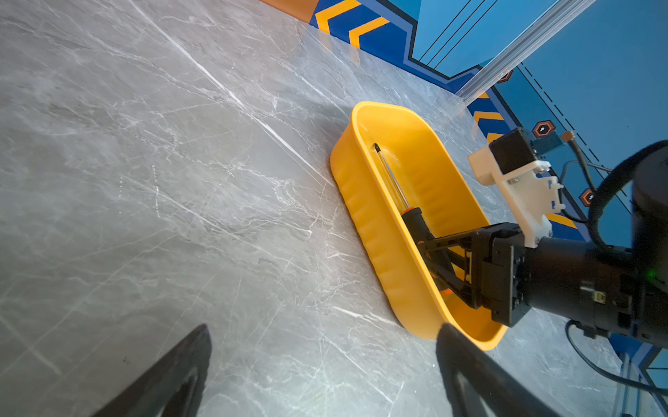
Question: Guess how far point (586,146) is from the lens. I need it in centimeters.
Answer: 57.5 centimeters

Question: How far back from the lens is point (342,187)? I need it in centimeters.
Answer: 25.5 centimeters

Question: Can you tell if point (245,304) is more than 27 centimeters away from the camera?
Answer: no

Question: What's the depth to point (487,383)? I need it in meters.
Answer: 0.069 meters

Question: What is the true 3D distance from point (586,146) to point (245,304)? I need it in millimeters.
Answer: 831 millimeters

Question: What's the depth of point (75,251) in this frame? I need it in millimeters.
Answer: 134 millimeters

